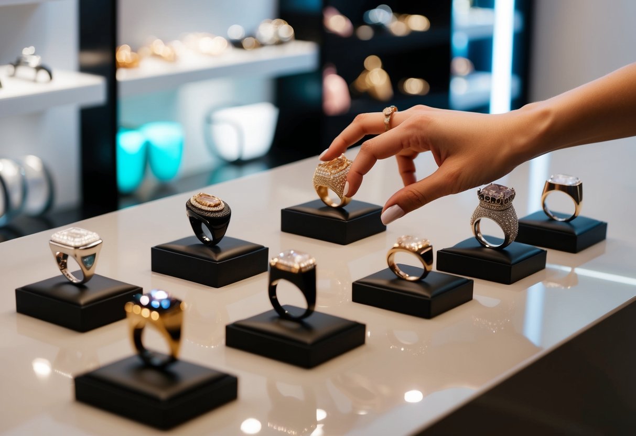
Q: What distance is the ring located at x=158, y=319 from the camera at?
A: Roughly 61.7 cm.
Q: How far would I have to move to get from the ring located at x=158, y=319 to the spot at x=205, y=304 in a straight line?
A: Roughly 13.5 cm.
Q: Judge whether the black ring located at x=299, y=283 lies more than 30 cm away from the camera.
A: Yes.
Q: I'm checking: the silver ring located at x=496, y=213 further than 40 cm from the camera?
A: Yes.
